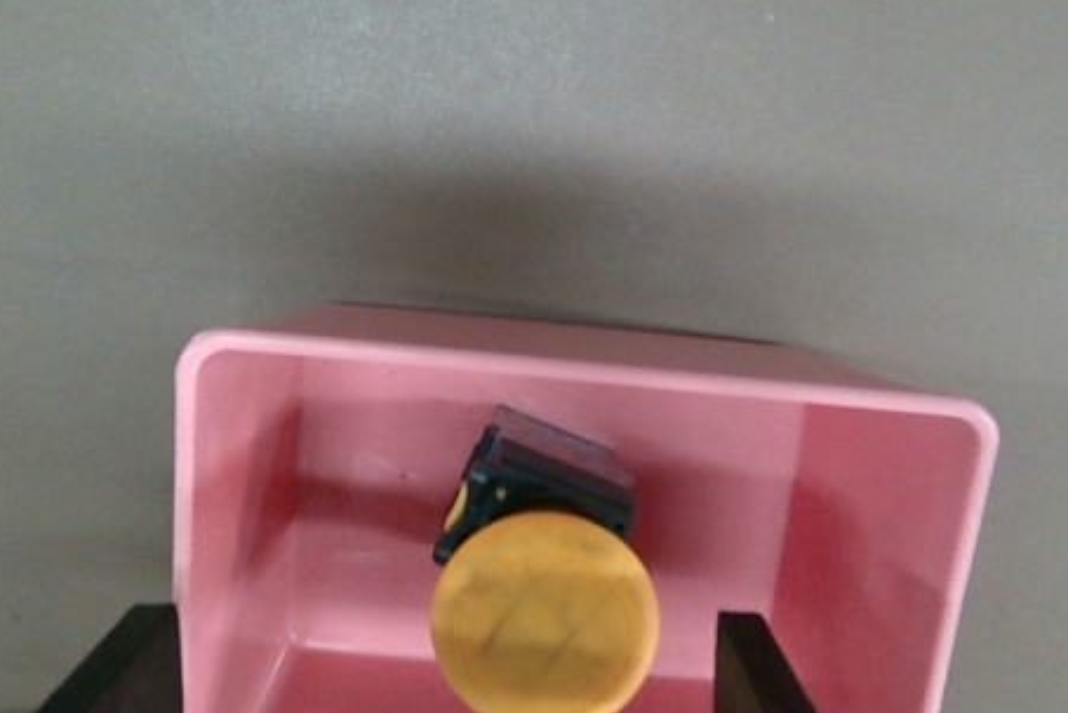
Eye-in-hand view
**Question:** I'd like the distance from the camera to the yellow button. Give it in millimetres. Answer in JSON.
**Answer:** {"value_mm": 150}

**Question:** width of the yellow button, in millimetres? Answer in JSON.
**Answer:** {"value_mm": 38}

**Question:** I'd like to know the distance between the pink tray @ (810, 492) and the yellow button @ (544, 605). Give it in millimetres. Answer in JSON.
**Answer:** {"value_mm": 103}

